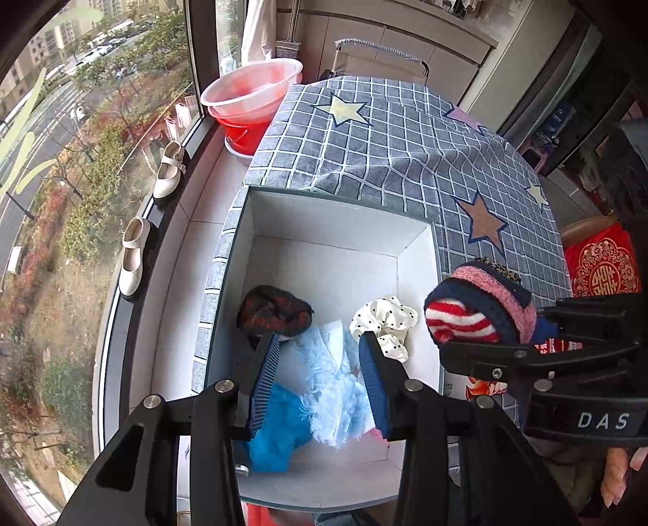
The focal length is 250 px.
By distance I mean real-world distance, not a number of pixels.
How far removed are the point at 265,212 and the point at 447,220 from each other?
0.993 ft

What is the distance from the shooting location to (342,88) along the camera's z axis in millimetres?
513

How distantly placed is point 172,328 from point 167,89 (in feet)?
3.002

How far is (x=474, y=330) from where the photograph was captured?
3.89 inches

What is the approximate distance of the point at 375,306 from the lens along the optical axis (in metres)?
0.251

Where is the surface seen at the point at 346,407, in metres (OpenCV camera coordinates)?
(0.024, 0.113, 0.192)

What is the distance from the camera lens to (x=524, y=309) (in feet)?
0.314

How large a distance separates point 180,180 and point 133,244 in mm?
300

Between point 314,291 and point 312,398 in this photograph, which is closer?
point 312,398

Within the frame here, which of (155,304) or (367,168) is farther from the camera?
(155,304)

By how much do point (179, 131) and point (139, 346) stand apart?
0.877m

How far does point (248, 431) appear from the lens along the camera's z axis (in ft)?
0.210

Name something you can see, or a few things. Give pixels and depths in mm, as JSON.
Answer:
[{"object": "white dotted cloth", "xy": [384, 319], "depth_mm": 244}, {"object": "grey checked tablecloth", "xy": [405, 133], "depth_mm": 435}]

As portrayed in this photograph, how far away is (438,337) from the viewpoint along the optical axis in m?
0.118

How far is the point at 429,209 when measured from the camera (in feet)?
1.242

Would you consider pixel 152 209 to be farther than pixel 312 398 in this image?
Yes

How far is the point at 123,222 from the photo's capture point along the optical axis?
642 millimetres

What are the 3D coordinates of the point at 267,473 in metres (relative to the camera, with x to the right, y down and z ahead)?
(-0.050, 0.199, 0.189)
